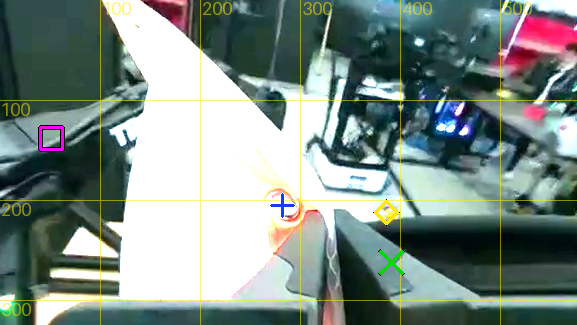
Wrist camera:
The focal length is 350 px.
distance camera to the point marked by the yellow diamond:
106 inches.
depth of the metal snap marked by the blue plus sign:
4 inches.
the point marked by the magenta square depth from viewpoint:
11 inches.
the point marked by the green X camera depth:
3 inches.
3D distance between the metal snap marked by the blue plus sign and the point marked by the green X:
2 inches.
